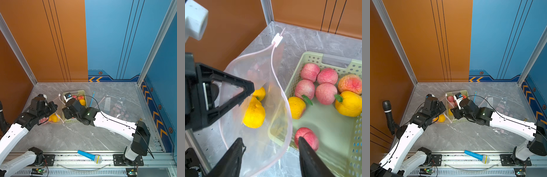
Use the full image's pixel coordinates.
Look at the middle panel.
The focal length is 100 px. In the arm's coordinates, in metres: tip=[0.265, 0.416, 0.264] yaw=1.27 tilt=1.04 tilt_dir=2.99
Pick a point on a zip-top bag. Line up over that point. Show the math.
Zip-top bag: at (263, 153)
Where the gripper would land: (290, 149)
Gap right in the image ≈ -0.086 m
Gap up in the image ≈ -0.009 m
Image right, in the arm's axes = (cos(yaw), sin(yaw)) = (cos(1.27), sin(1.27)) = (0.296, 0.955)
Image up, in the arm's axes = (-sin(yaw), cos(yaw)) = (-0.955, 0.296)
Move = gap right × image right + gap up × image up = -0.086 × (0.296, 0.955) + (-0.009) × (-0.955, 0.296) = (-0.017, -0.085) m
Goal = tip + move = (0.265, 0.416) + (-0.017, -0.085) = (0.248, 0.331) m
Length of the move = √((-0.017)² + (-0.085)²) = 0.087 m
Lined up to begin with (within 0.02 m)? 0.087 ≥ 0.02, so no
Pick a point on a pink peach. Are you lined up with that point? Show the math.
Pink peach: at (308, 133)
Where the gripper would land: (290, 149)
Gap right in the image ≈ 0.052 m
Gap up in the image ≈ 0.033 m
Image right, in the arm's axes = (cos(yaw), sin(yaw)) = (cos(1.27), sin(1.27)) = (0.296, 0.955)
Image up, in the arm's axes = (-sin(yaw), cos(yaw)) = (-0.955, 0.296)
Move = gap right × image right + gap up × image up = 0.052 × (0.296, 0.955) + 0.033 × (-0.955, 0.296) = (-0.016, 0.059) m
Goal = tip + move = (0.265, 0.416) + (-0.016, 0.059) = (0.249, 0.475) m
Length of the move = √((-0.016)² + 0.059²) = 0.061 m
Lined up (within 0.02 m)? 0.061 ≥ 0.02, so no
